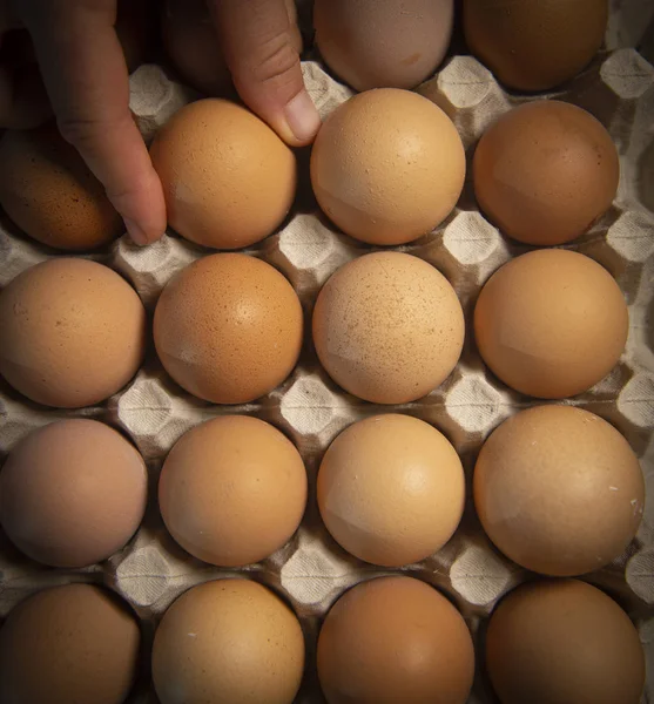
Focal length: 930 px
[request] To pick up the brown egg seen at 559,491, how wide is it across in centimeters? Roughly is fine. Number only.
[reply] 5
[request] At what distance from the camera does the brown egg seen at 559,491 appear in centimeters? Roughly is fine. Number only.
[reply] 26
